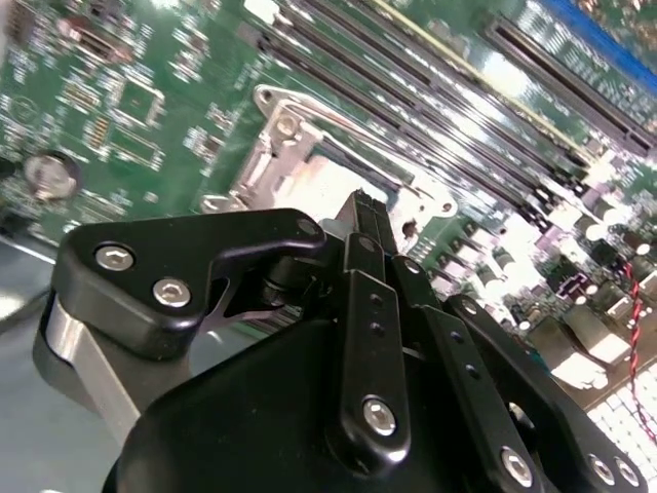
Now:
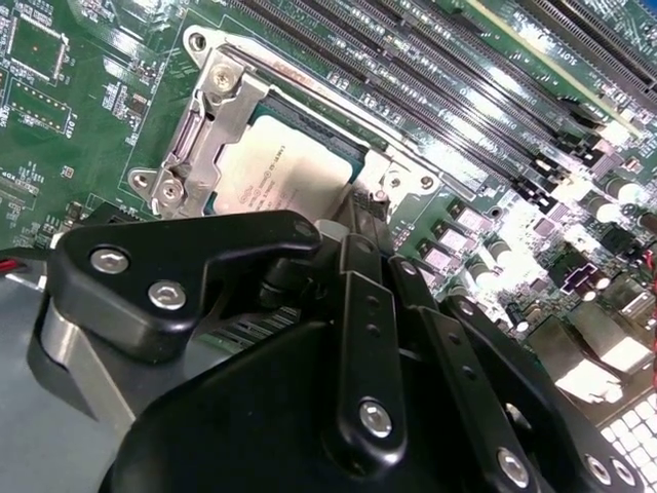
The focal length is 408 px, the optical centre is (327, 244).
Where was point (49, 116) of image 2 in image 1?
[141, 153]
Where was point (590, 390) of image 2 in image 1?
[581, 379]
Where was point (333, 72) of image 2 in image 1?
[373, 121]
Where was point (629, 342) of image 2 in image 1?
[613, 338]
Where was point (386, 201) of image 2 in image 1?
[413, 222]
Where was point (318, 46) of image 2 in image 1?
[362, 101]
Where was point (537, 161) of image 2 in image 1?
[537, 190]
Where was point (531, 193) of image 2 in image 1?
[532, 216]
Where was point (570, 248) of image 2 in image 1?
[564, 259]
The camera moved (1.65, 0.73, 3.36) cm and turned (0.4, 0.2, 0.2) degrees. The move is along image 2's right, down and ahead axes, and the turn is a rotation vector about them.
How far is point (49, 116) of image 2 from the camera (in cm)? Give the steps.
Match in image 1: (141, 153)
Lens distortion: small
Without the rotation = (141, 153) rotated by (-0.4, -0.2, -0.2) degrees = (139, 156)
Disparity in x = 139 − 49 = 90 px
Pixels from centre = 139 − 327 = -188 px
Depth = (focal length × move right − pixels from centre × move ahead) ÷ disparity = (408 × 1.65 − (-188) × 3.36) ÷ 90 = (673.2 − (-631.68)) ÷ 90 = 1304.88 ÷ 90 = 14.5 cm
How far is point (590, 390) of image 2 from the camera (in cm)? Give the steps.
Match in image 1: (581, 379)
Lens distortion: small
Without the rotation = (581, 379) rotated by (-0.4, -0.2, -0.2) degrees = (580, 381)
Disparity in x = 580 − 590 = -10 px
Pixels from centre = 580 − 327 = 253 px
Depth = (focal length × move right − pixels from centre × move ahead) ÷ disparity = (408 × 1.65 − 253 × 3.36) ÷ (-10) = (673.2 − 850.08) ÷ (-10) = -176.88 ÷ (-10) = 17.7 cm
